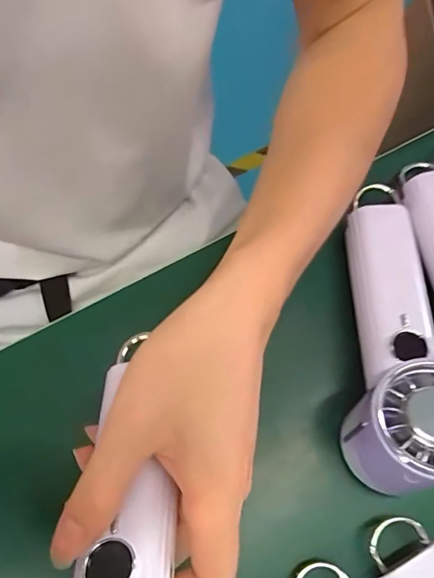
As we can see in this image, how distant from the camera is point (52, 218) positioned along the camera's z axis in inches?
12.30

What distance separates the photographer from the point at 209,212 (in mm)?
438

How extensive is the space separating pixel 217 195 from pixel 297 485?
0.901 feet

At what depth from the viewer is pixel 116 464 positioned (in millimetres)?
158

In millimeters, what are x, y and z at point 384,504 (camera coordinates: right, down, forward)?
(101, 131, 250)

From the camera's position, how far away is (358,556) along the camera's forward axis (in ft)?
0.799

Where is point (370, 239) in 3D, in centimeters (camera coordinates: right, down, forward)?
(9.4, -2.5, 29.5)

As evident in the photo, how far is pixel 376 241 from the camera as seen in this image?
0.295 meters

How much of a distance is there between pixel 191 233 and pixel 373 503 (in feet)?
0.918

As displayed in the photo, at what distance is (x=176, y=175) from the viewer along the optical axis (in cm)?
36.9

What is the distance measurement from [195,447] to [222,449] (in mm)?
11

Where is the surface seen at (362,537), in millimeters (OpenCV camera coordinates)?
(89, 152, 248)

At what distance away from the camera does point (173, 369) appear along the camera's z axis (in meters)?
0.174

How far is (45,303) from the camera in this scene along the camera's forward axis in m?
0.379

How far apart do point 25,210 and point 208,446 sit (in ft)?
0.687

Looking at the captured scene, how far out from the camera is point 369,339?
0.268 metres
